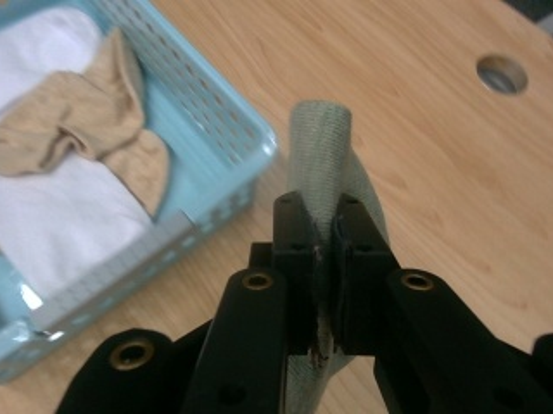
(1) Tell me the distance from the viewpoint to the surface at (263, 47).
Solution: 33.9 cm, roughly.
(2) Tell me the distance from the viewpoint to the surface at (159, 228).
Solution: 17.7 cm, roughly.
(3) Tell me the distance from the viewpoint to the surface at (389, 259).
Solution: 7.8 cm, roughly.
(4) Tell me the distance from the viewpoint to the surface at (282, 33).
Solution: 34.7 cm, roughly.
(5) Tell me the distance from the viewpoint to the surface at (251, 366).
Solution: 5.4 cm, roughly.
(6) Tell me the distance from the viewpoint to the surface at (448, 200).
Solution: 29.0 cm, roughly.
